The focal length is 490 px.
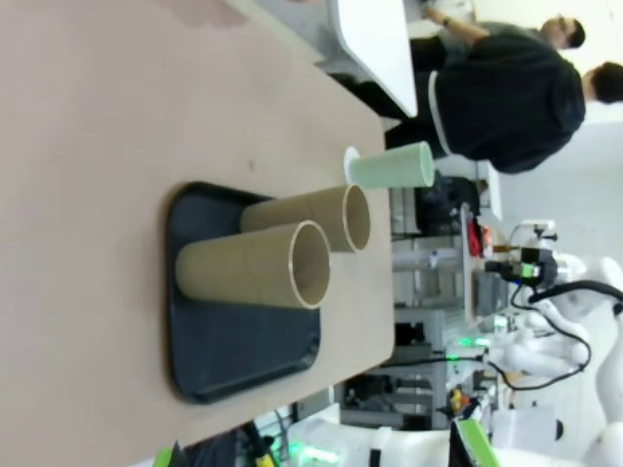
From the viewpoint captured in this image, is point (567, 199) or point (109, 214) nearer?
point (109, 214)

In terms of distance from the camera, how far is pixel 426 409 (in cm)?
278.5

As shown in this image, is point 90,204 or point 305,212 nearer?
point 90,204

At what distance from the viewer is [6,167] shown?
34.9 cm

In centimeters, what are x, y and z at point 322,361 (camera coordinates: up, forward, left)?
(-22.2, 82.8, -2.1)

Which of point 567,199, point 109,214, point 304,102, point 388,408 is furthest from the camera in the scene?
point 567,199

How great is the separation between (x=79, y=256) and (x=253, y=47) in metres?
0.417

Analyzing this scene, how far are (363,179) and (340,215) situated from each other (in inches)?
16.01

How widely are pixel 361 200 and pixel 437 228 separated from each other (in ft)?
9.199

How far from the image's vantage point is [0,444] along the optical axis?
320mm

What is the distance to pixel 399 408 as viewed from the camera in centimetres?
288.2

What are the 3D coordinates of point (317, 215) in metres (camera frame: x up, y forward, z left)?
(0.022, 0.590, -0.007)

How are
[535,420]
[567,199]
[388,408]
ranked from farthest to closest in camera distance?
[567,199] → [388,408] → [535,420]

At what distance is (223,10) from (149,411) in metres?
0.522

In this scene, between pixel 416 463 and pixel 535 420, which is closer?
pixel 416 463

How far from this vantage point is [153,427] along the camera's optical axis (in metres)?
0.479

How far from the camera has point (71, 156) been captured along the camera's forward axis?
0.409 meters

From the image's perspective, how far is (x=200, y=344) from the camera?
1.814 feet

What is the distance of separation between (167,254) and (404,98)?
40.28 inches

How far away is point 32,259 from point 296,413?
33.03 inches

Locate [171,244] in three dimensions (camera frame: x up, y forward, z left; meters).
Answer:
(-0.012, 0.522, 0.154)

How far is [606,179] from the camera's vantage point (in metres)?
4.150

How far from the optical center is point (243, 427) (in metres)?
0.843
